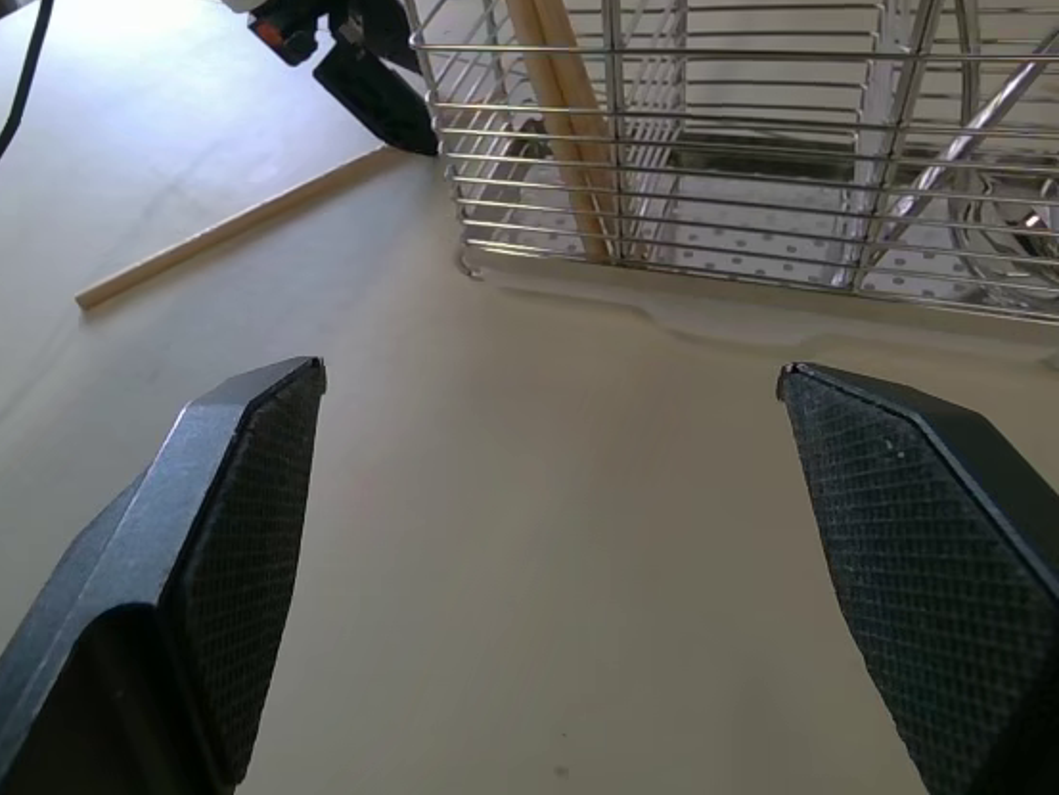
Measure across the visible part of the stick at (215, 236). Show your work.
Actual span ≈ 17.4 cm
Opposite edges: (77, 302), (395, 151)
Span in the image = sqrt((395 - 77)^2 + (302 - 151)^2) = 352 px
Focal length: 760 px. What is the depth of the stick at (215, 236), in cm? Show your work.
Distance from the camera = focal length * actual span / span in the image = 760 * 17.4 / 352 = 37.6 cm
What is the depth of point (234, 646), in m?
0.067
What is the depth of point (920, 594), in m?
0.070
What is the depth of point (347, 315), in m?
0.321
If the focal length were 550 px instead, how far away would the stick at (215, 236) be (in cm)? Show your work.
Distance from the camera = focal length * actual span / span in the image = 550 * 17.4 / 352 = 27.2 cm
